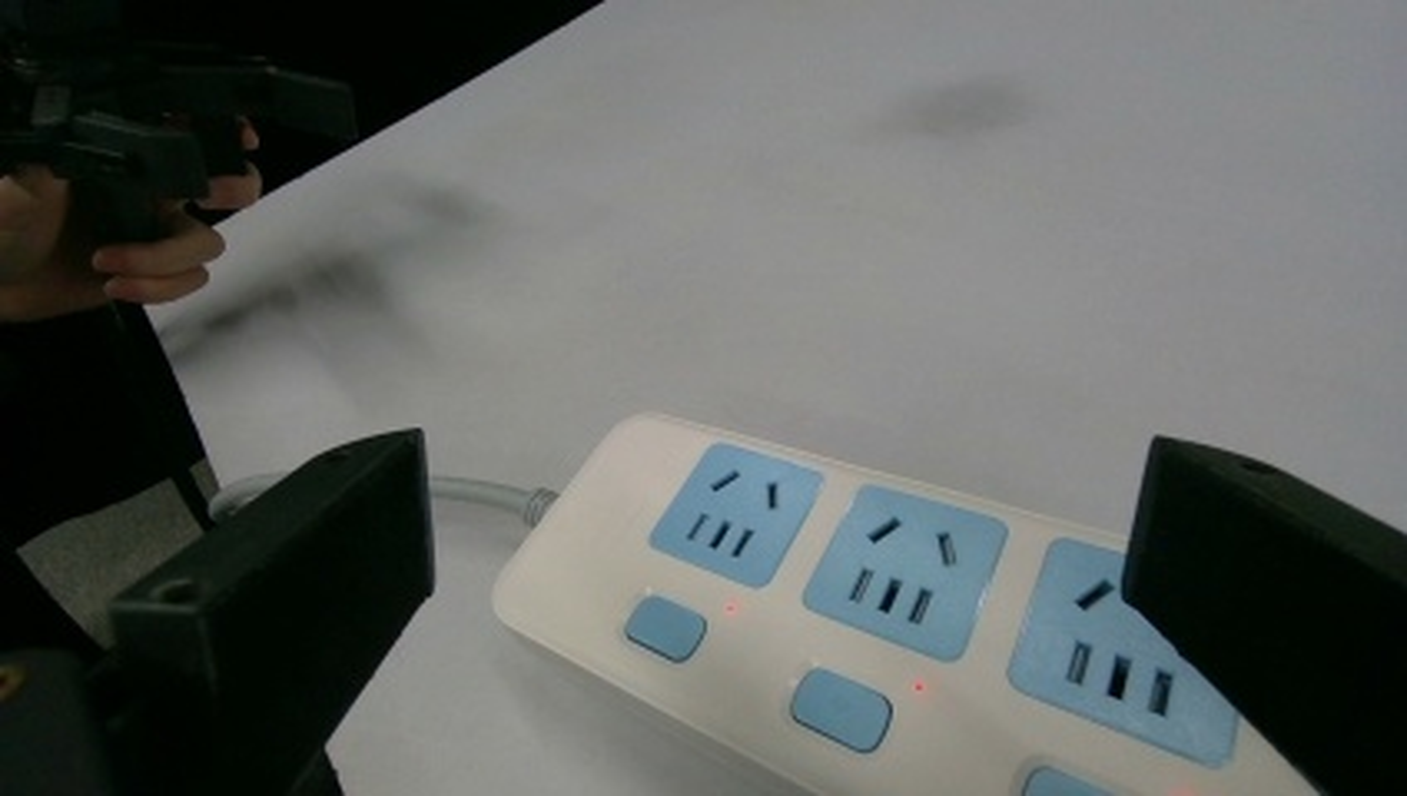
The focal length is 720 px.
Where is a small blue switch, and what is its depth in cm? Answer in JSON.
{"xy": [665, 628], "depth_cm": 15.8}
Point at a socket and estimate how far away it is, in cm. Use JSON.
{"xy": [900, 578], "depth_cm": 14.9}
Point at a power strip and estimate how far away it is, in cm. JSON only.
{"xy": [877, 625], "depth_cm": 14.4}
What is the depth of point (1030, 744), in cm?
12.2
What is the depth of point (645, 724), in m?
0.17
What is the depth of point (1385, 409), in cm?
17.2
